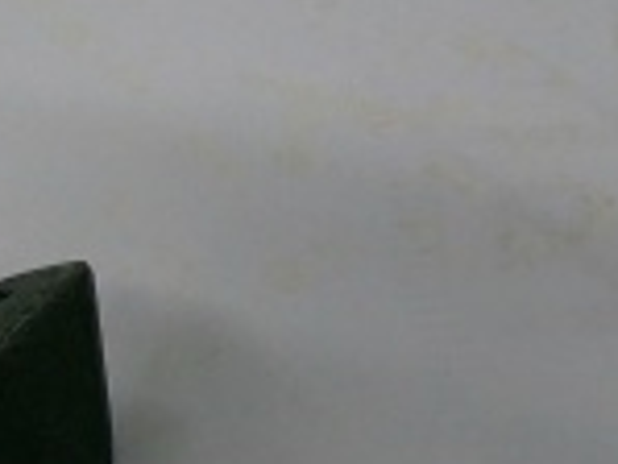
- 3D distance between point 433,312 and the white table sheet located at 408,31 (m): 0.046
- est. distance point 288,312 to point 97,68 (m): 0.051
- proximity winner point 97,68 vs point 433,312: point 433,312
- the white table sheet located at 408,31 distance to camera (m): 0.139
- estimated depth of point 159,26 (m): 0.145
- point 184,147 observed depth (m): 0.134
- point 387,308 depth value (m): 0.119
